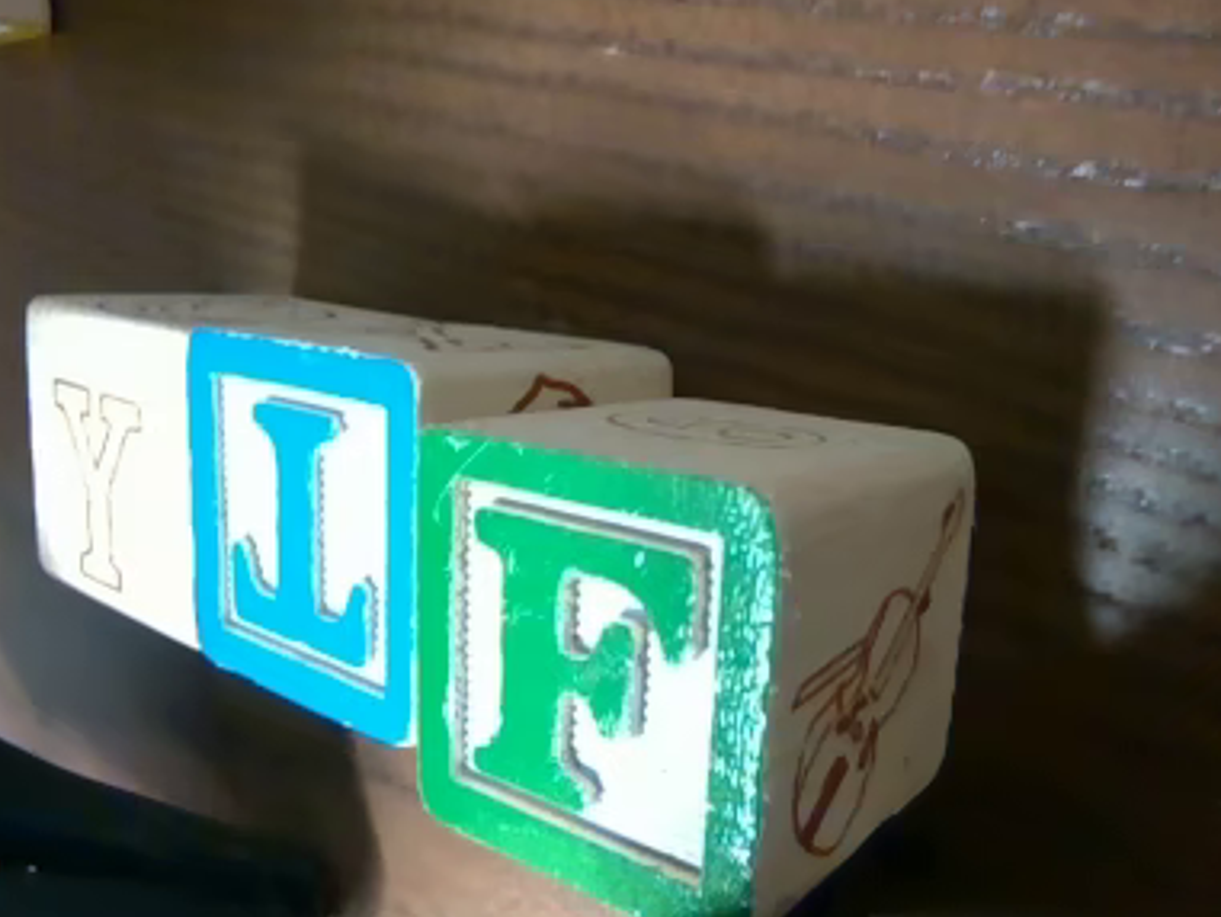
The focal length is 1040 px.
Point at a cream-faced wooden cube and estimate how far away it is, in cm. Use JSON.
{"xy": [697, 556], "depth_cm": 6.0}
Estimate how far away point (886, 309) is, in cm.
8.4
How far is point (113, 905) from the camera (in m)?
0.12
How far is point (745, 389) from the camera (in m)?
0.09
